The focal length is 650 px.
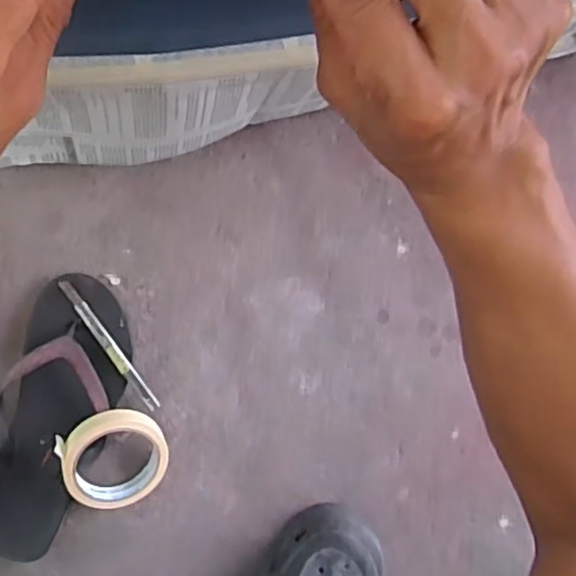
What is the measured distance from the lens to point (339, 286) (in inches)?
26.06

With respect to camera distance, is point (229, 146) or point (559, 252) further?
point (229, 146)

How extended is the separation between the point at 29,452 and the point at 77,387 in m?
0.075

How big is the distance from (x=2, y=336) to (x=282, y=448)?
0.295 m

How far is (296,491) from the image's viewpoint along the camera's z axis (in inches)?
26.04

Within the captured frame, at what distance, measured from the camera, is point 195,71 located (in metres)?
0.426

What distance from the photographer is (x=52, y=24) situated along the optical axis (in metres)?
0.228

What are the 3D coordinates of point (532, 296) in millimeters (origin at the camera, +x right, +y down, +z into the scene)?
(112, 4, 317)

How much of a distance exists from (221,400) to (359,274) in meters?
0.186

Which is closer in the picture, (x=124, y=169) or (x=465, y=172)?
(x=465, y=172)

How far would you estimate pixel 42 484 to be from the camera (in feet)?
1.939

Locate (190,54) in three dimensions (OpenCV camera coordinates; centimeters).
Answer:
(-6.3, -15.0, 41.5)

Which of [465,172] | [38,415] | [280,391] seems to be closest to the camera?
[465,172]

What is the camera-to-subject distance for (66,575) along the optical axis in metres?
0.613

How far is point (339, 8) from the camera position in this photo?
0.230 meters

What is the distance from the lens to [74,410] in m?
0.592

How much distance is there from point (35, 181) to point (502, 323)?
442 mm

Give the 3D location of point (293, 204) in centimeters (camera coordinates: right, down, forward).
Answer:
(0.4, -8.2, 64.7)

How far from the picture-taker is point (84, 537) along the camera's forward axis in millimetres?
615

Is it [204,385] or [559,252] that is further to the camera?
[204,385]

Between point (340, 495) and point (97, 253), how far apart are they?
0.342 metres

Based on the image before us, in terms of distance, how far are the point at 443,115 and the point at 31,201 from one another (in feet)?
1.496

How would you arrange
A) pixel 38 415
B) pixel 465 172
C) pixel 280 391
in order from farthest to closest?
pixel 280 391, pixel 38 415, pixel 465 172
